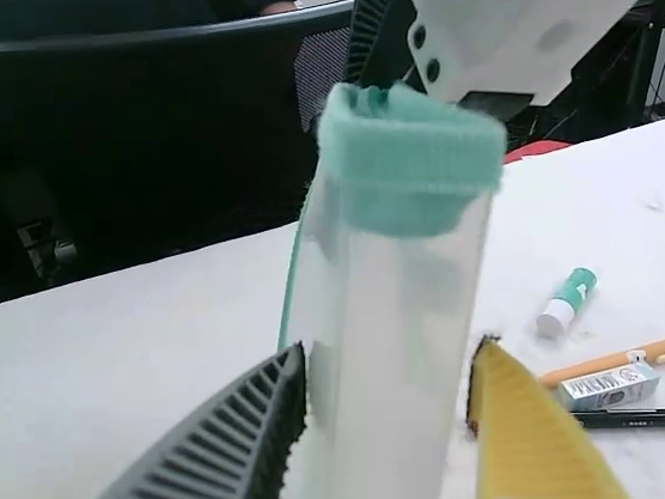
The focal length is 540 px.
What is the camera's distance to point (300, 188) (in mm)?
830

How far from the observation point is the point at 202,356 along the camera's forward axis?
420 mm

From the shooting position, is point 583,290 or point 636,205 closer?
point 583,290

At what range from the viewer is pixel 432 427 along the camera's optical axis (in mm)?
129

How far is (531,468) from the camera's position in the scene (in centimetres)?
9.2

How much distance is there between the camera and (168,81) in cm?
59.8

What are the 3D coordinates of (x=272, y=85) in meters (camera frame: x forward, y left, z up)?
(0.666, 0.074, 0.201)

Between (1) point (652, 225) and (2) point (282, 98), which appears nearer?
(1) point (652, 225)

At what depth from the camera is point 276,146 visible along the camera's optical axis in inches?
29.44

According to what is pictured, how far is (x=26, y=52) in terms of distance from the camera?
1.752 feet

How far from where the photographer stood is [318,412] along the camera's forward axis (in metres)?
0.131

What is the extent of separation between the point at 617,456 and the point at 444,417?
9.21 inches

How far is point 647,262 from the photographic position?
18.18 inches

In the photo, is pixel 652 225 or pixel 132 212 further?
pixel 132 212

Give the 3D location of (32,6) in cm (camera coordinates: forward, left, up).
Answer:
(60.7, 33.3, 27.0)

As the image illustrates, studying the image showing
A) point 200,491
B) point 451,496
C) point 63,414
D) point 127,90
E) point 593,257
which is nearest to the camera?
point 200,491

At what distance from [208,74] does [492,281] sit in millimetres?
384

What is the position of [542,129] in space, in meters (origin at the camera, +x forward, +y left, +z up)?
(2.430, -0.946, 0.539)

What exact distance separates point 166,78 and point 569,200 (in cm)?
45.2

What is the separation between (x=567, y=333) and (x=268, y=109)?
1.499ft

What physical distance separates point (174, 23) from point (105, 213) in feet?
0.860

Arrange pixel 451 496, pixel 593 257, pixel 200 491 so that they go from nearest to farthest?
pixel 200 491 → pixel 451 496 → pixel 593 257

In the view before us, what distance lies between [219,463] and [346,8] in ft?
2.093
